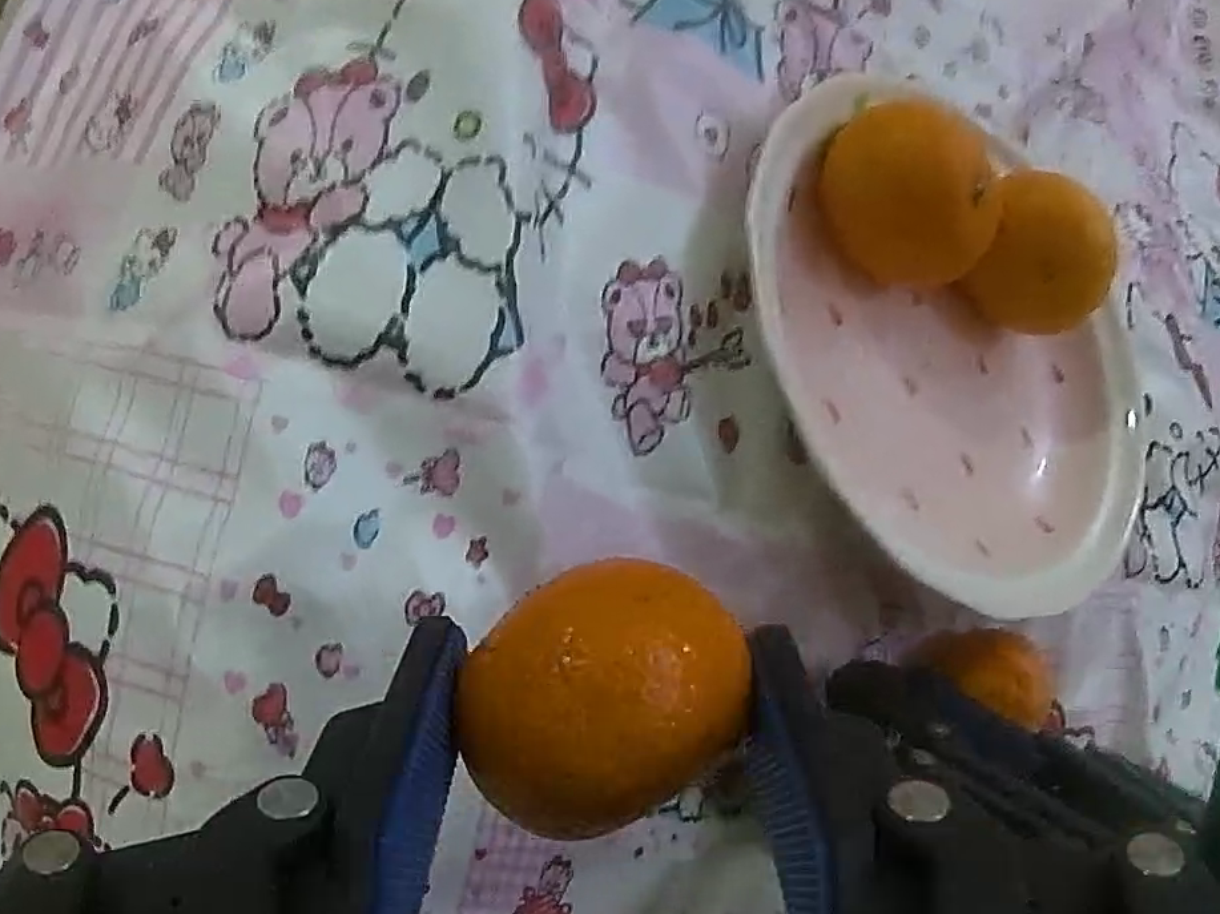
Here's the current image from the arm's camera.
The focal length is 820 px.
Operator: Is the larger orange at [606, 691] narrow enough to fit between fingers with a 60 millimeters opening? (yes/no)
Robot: yes
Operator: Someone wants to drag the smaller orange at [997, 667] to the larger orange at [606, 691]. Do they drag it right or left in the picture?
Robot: left
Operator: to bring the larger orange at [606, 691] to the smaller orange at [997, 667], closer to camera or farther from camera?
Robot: farther
